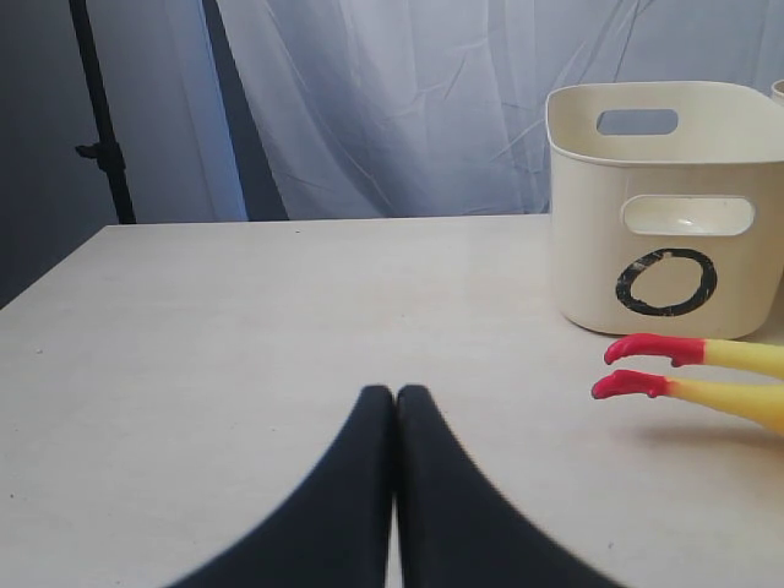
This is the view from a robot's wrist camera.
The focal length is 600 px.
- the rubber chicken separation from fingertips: 12.3 in
